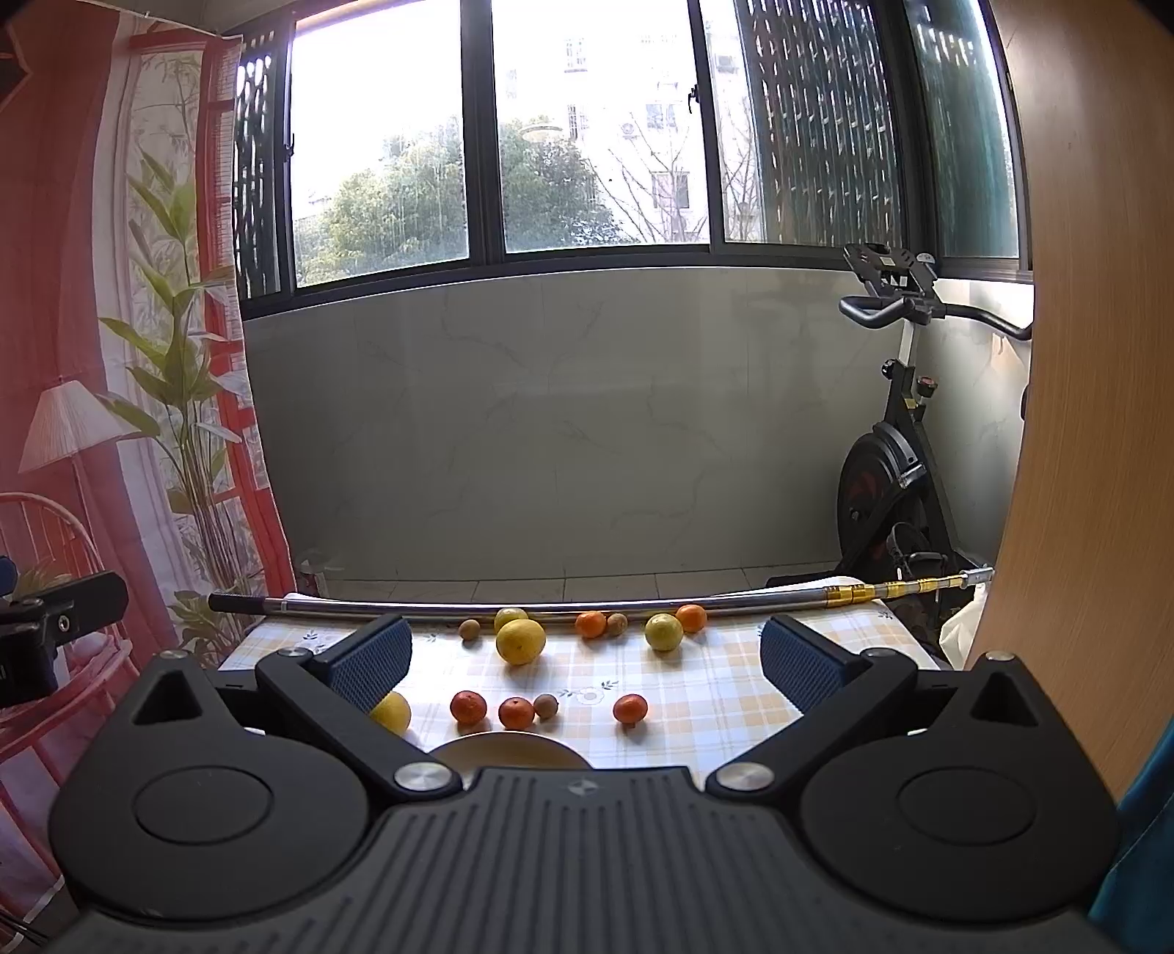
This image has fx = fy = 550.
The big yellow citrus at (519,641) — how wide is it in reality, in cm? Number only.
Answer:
6.0
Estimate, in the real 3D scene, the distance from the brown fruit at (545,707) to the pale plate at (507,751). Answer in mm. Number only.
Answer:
74
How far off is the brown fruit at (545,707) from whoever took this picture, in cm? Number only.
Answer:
54.9
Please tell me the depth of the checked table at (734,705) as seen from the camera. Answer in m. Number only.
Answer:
0.545
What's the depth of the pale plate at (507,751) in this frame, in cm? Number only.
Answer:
48.7
